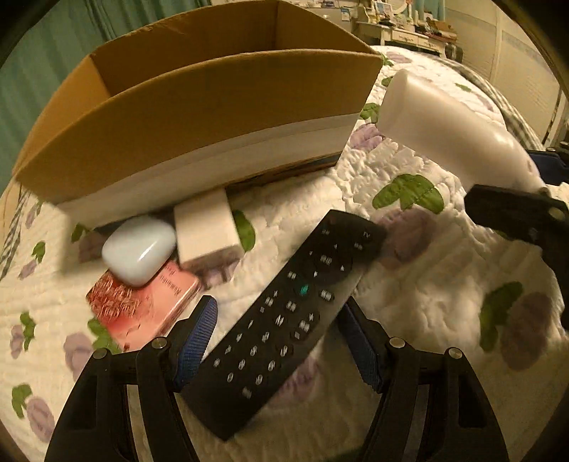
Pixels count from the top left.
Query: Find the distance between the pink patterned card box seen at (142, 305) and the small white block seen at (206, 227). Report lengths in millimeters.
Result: 63
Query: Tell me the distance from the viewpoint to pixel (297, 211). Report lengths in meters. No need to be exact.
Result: 0.15
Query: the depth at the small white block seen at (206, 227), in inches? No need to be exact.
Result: 5
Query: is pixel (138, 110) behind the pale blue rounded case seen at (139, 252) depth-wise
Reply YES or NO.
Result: NO
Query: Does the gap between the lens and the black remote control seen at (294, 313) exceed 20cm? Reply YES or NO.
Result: NO
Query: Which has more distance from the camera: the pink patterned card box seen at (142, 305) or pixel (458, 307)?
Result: pink patterned card box seen at (142, 305)
